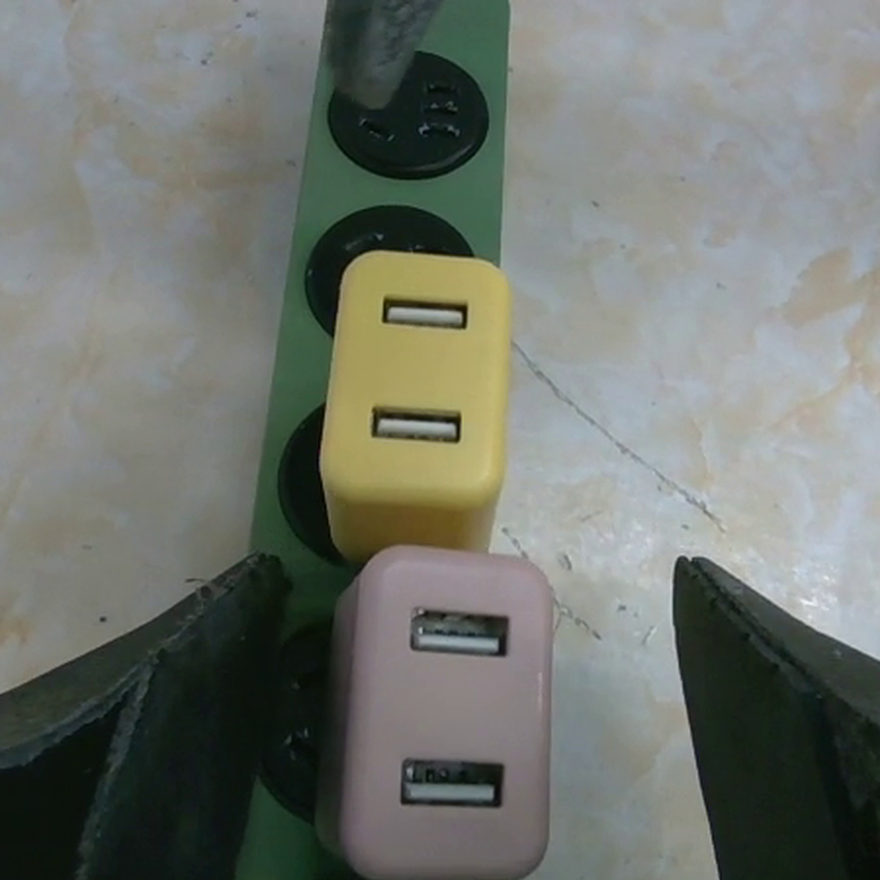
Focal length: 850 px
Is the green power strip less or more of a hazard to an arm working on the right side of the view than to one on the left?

less

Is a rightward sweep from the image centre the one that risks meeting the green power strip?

no

